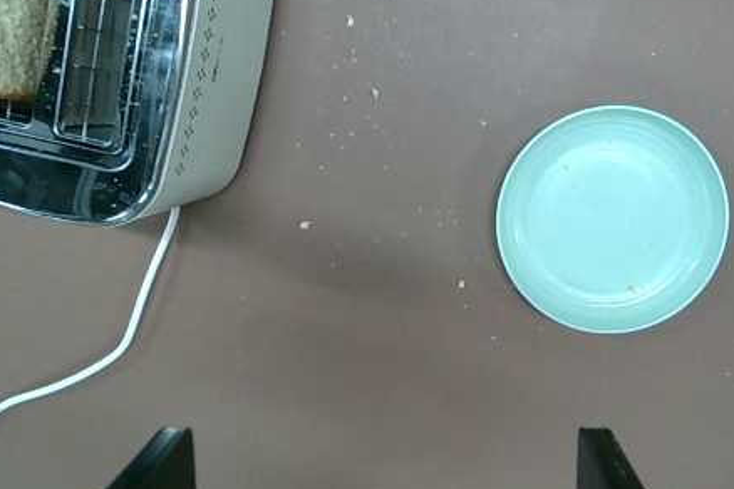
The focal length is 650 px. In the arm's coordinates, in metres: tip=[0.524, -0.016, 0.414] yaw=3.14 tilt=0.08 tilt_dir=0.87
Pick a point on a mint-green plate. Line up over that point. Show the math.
Mint-green plate: pixel (612, 221)
Going straight down, the gripper lands at: (442, 195)
Offset right in the image ≈ 0.149 m
Offset up in the image ≈ -0.024 m
Image right, in the arm's axes = (cos(yaw), sin(yaw)) = (cos(3.14), sin(3.14)) = (-1.000, 0.002)
Image up, in the arm's axes = (-sin(yaw), cos(yaw)) = (-0.002, -1.000)
Move = offset right × image right + offset up × image up = 0.149 × (-1.000, 0.002) + (-0.024) × (-0.002, -1.000) = (-0.149, 0.024) m
Goal = tip + move = (0.524, -0.016) + (-0.149, 0.024) = (0.375, 0.008) m
Length of the move = √((-0.149)² + 0.024²) = 0.151 m
Lined up already (within 0.02 m)? 0.151 ≥ 0.02, so no
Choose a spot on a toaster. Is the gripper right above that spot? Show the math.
Toaster: pixel (131, 131)
Going straight down, the gripper lands at: (442, 195)
Offset right in the image ≈ -0.186 m
Offset up in the image ≈ 0.070 m
Image right, in the arm's axes = (cos(yaw), sin(yaw)) = (cos(3.14), sin(3.14)) = (-1.000, 0.002)
Image up, in the arm's axes = (-sin(yaw), cos(yaw)) = (-0.002, -1.000)
Move = offset right × image right + offset up × image up = -0.186 × (-1.000, 0.002) + 0.070 × (-0.002, -1.000) = (0.186, -0.070) m
Goal = tip + move = (0.524, -0.016) + (0.186, -0.070) = (0.710, -0.086) m
Length of the move = √(0.186² + (-0.070)²) = 0.199 m
Lined up (within 0.02 m)? 0.199 ≥ 0.02, so no
